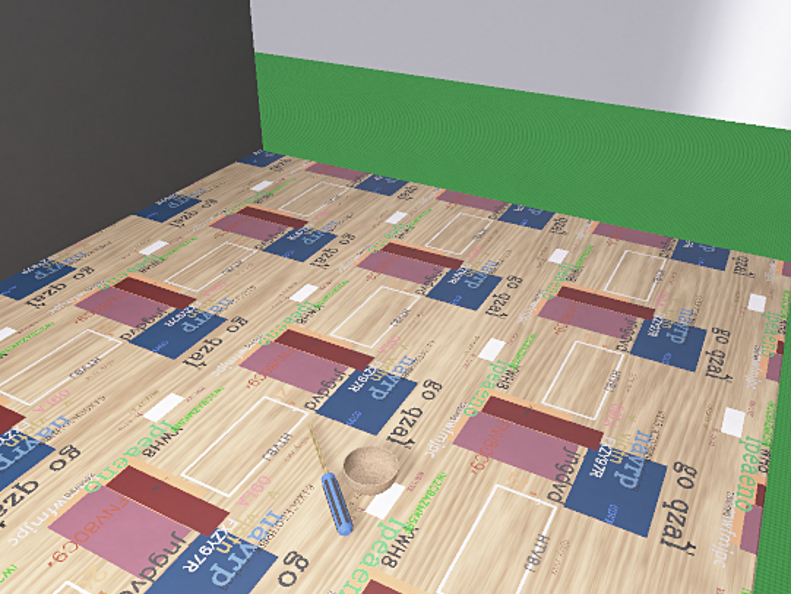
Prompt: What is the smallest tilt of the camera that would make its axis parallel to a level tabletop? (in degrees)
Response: approx. 32°

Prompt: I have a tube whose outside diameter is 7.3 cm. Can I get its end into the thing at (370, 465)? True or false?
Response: false

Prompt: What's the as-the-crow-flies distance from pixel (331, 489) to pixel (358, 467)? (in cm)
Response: approx. 4.6 cm

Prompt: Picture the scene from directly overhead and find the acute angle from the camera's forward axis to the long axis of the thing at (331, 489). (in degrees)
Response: approx. 19°

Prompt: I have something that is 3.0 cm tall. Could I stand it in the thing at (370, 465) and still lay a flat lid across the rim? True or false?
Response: false

